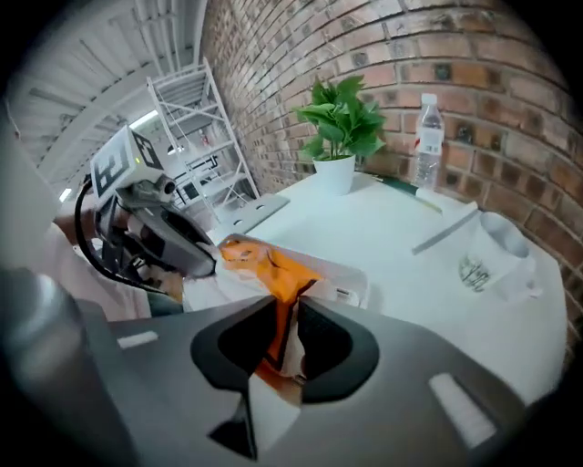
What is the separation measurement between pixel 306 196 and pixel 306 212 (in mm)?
78

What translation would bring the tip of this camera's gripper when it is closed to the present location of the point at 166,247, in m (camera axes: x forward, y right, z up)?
(0.015, -0.133, 0.035)

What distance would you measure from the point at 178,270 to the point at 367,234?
28.2 centimetres

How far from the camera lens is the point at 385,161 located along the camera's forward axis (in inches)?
12.98

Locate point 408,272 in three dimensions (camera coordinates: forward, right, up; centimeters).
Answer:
(14.7, 15.5, -5.4)

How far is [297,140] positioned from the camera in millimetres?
583

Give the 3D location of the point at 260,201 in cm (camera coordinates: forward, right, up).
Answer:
(41.6, -9.9, 9.5)

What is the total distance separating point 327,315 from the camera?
74 millimetres

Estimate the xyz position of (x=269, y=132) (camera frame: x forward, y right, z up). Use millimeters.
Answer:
(728, -138, 602)

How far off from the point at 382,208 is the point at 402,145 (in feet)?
0.657

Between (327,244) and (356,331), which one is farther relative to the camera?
(327,244)

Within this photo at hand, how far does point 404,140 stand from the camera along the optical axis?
9.89 inches

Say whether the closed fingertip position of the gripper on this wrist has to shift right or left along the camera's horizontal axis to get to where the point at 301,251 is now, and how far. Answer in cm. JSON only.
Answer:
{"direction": "right", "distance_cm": 2.4}

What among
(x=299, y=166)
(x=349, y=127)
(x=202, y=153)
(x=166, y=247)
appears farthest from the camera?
(x=202, y=153)

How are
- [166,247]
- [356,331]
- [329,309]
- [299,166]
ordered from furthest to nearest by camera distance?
1. [299,166]
2. [166,247]
3. [329,309]
4. [356,331]

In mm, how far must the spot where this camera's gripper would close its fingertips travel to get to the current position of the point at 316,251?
126

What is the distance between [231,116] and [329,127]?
137.1cm

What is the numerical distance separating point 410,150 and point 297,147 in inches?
19.50

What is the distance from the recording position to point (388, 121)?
0.256m

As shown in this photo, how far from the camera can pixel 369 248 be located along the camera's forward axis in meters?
0.195

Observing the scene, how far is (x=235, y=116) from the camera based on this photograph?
0.965 m

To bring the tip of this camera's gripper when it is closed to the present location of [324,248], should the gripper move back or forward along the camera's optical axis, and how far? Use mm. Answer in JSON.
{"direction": "forward", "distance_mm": 114}

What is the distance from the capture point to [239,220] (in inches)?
14.35

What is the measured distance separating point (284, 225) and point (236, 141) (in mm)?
1370

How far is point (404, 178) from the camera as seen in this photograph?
0.304 m

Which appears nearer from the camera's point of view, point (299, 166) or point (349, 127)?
point (349, 127)

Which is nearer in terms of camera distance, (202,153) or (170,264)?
(170,264)
